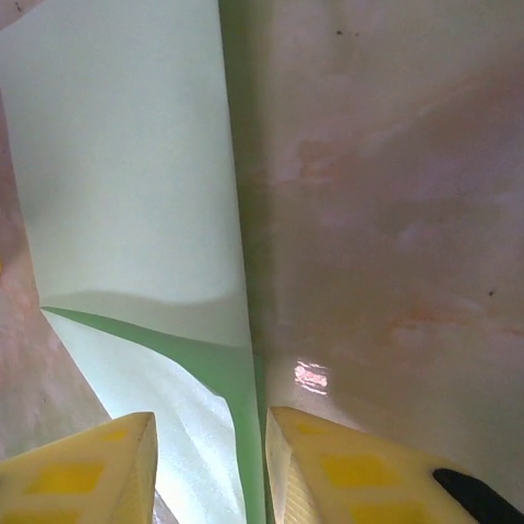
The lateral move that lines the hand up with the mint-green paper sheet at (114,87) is 28 mm left.
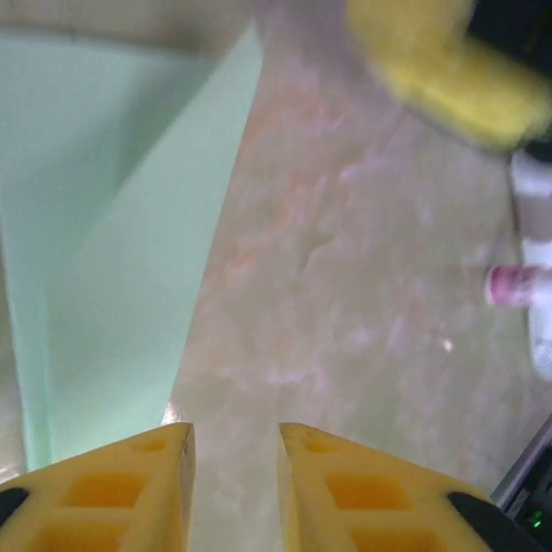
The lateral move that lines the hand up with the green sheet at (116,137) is 38 mm left.
